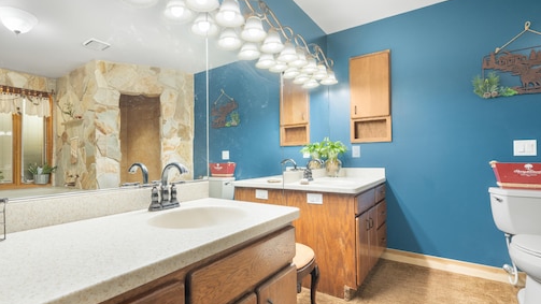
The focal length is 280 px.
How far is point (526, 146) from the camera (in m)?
2.285
